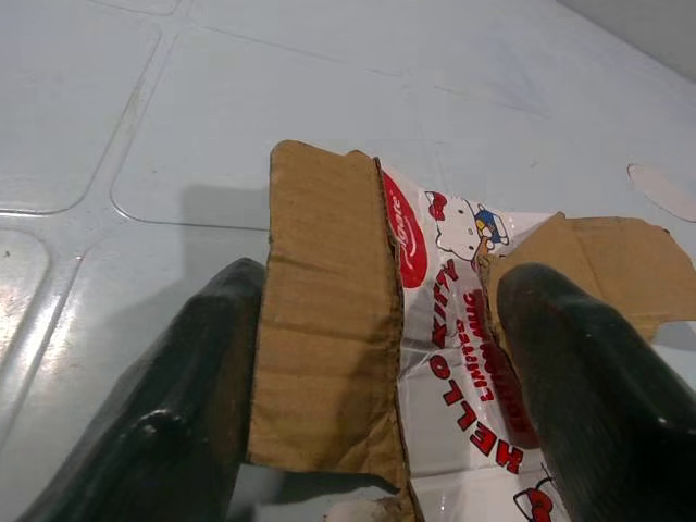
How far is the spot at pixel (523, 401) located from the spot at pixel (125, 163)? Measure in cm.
Looks like 12 cm.
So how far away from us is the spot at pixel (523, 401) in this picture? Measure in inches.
Estimated at 4 in.
